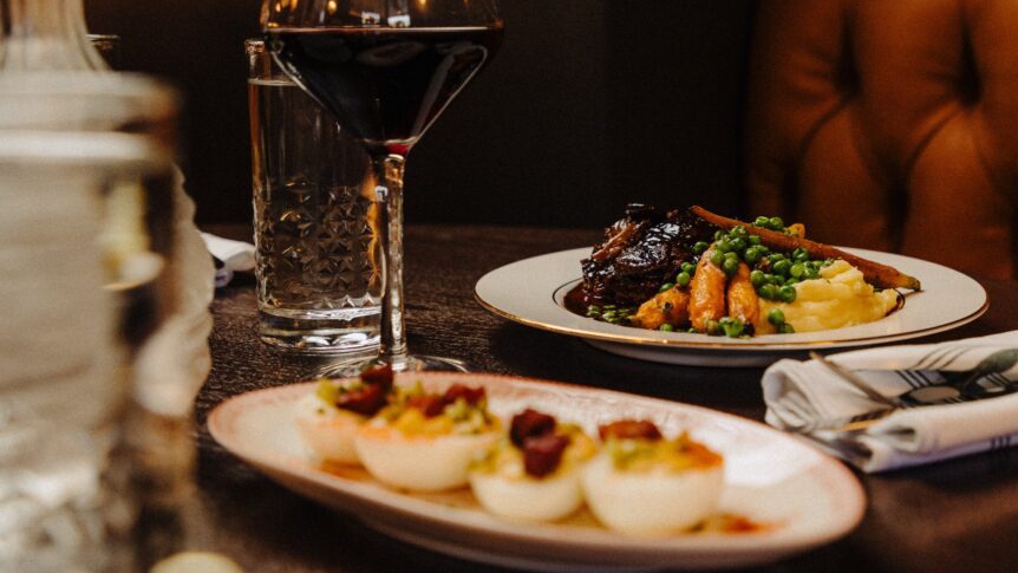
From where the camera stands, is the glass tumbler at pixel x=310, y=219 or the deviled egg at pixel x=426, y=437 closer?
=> The deviled egg
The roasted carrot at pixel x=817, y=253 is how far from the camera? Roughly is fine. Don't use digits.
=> One hundred nine centimetres
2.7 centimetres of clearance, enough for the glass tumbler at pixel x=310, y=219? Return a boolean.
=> False
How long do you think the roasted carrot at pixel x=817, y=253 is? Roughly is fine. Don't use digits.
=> Fourteen centimetres
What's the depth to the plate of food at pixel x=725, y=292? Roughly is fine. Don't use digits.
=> One hundred two centimetres
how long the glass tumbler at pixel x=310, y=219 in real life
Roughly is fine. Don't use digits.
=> Sixteen centimetres
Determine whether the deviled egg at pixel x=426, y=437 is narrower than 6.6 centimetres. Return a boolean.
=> True
